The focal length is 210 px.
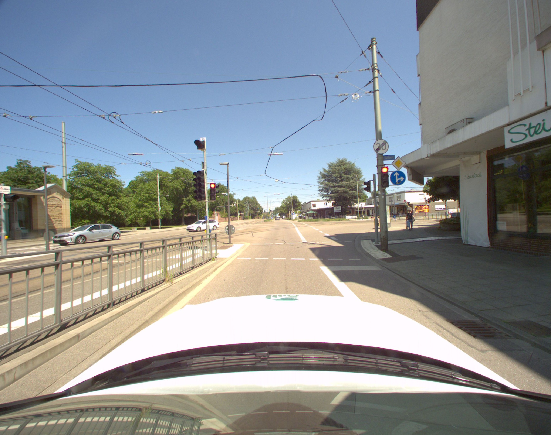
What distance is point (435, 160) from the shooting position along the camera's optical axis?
811 centimetres

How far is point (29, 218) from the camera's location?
2099cm

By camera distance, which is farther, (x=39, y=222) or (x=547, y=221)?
(x=39, y=222)

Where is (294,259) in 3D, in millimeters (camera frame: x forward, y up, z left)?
(7490, -1548, -551)

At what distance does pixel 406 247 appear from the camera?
840 centimetres

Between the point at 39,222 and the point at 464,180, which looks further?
the point at 39,222

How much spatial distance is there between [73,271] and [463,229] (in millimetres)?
10988

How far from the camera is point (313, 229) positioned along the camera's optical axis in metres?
22.2

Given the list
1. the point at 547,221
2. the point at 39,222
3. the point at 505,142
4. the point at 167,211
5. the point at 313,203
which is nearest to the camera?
the point at 505,142

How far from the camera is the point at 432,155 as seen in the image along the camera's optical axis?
23.6ft

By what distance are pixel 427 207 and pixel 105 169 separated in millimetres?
57716

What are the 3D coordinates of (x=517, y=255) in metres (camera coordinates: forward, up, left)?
(5.73, -1.08, -6.61)

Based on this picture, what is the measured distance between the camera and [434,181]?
46.8ft

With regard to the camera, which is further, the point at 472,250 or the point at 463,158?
the point at 463,158

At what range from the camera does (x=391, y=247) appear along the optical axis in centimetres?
882

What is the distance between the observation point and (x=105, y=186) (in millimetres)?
27351

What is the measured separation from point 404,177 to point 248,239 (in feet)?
32.8

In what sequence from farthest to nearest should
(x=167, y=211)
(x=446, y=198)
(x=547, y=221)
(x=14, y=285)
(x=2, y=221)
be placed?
(x=167, y=211)
(x=2, y=221)
(x=446, y=198)
(x=547, y=221)
(x=14, y=285)

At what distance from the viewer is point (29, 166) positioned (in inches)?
1044

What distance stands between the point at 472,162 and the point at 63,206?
105 ft

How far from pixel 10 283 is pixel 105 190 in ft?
85.8

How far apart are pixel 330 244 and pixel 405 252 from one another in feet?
12.4

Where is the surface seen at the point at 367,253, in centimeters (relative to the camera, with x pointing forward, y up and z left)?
(823, -145, -351)
